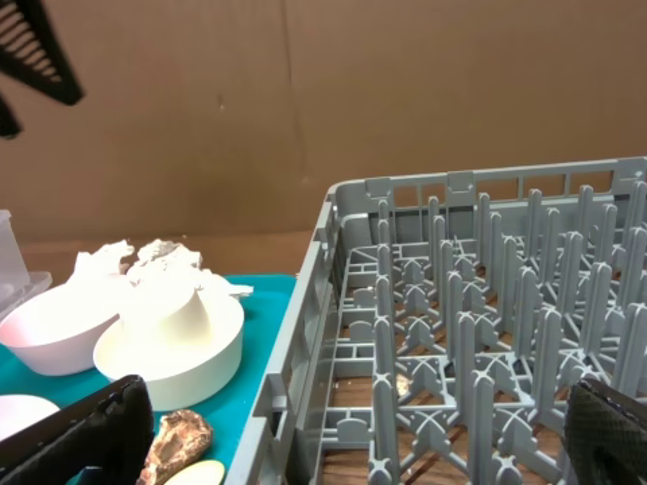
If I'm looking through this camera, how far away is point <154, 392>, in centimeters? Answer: Its depth is about 33.3 cm.
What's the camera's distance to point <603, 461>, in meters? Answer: Maybe 0.079 m.
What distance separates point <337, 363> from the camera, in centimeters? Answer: The camera is 35.7 cm from point <337, 363>.
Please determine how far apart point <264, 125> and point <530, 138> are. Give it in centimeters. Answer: Roughly 34.7 cm in a straight line.
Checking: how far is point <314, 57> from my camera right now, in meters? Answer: 0.543 m or so.
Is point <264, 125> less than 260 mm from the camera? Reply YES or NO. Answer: NO
